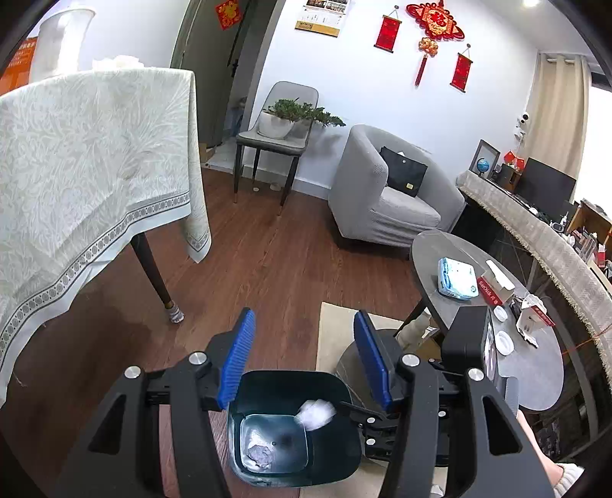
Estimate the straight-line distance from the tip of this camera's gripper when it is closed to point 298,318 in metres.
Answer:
0.75

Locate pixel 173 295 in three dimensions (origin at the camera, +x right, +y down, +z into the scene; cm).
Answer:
(-48.7, 15.4, 77.0)

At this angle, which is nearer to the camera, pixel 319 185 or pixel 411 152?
pixel 411 152

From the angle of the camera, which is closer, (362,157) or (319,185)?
(362,157)

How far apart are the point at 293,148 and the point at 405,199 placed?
68.9 centimetres

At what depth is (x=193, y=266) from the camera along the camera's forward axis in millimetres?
914

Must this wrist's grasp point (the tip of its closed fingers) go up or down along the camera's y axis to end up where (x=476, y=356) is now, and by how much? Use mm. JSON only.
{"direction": "down", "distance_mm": 24}

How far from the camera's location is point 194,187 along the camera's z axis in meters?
0.44

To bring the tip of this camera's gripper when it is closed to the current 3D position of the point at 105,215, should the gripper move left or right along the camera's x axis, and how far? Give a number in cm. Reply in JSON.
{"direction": "left", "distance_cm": 28.2}

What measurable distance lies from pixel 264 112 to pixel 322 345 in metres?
1.27

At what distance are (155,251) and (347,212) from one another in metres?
0.96

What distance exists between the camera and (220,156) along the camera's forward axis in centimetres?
209.5

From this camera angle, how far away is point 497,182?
4.503 feet

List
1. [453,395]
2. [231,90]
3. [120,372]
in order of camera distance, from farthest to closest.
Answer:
[231,90]
[120,372]
[453,395]

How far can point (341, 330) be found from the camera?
0.86m

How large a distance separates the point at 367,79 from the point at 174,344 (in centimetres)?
184.2

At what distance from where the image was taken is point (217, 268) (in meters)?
0.94

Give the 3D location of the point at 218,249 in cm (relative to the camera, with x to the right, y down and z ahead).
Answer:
(-39.4, -1.9, 104.3)

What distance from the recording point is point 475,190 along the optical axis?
1344mm

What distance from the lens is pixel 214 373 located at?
0.07 meters

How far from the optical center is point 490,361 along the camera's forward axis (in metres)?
0.10

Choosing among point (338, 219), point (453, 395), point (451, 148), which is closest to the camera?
point (453, 395)

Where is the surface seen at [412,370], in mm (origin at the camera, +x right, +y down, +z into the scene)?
(39, 42, 71)

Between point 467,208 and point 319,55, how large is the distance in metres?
1.54

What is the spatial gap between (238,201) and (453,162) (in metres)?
1.65

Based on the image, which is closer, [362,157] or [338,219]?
[362,157]

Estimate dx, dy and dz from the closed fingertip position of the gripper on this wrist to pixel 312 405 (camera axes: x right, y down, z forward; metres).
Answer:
(0.011, 0.171, 0.141)
